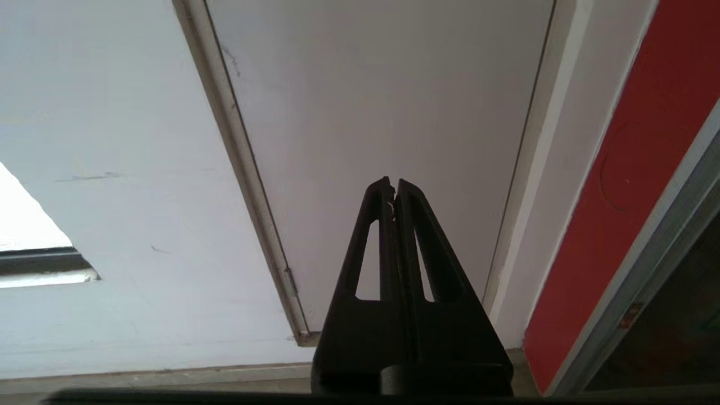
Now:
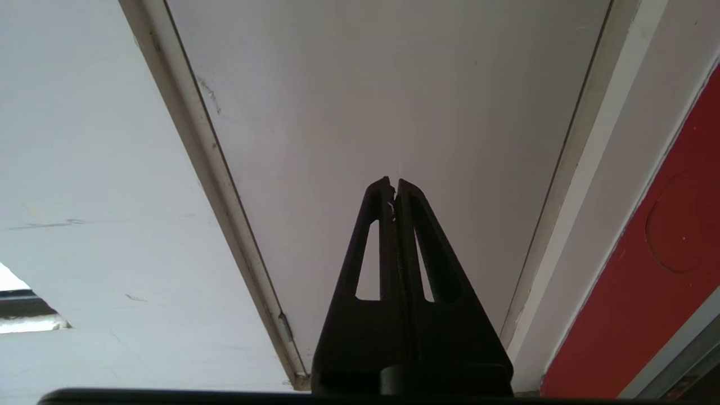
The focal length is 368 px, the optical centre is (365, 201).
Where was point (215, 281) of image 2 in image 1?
[230, 233]
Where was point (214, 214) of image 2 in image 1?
[231, 167]
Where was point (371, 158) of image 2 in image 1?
[366, 118]
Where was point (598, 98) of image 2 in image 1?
[555, 63]
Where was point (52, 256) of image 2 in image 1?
[89, 209]
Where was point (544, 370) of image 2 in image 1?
[526, 324]
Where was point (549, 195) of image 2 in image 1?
[520, 153]
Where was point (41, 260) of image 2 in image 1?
[80, 213]
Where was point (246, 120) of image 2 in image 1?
[261, 83]
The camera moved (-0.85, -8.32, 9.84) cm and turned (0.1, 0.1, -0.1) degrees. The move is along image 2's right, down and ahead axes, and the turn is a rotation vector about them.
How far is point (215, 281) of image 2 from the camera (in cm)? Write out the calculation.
Same point in image 1: (230, 233)
Lens distortion: small
Corrected for the turn = (230, 233) rotated by (-0.1, -0.1, 0.1) degrees = (229, 233)
Disparity in y = 233 − 281 = -48 px
Pixels from centre = 233 − 201 = 32 px
Depth = (focal length × move down − pixels from centre × move ahead) ÷ disparity = (368 × (-8.32) − 32 × 9.84) ÷ (-48) = (-3061.76 − 314.88) ÷ (-48) = -3376.64 ÷ (-48) = 70.3 cm
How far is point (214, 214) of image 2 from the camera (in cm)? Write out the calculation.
Same point in image 1: (231, 167)
Lens distortion: small
Corrected for the turn = (231, 167) rotated by (-0.1, -0.1, 0.1) degrees = (230, 167)
Disparity in y = 167 − 214 = -47 px
Pixels from centre = 167 − 201 = -34 px
Depth = (focal length × move down − pixels from centre × move ahead) ÷ disparity = (368 × (-8.32) − (-34) × 9.84) ÷ (-47) = (-3061.76 − (-334.56)) ÷ (-47) = -2727.2 ÷ (-47) = 58.0 cm
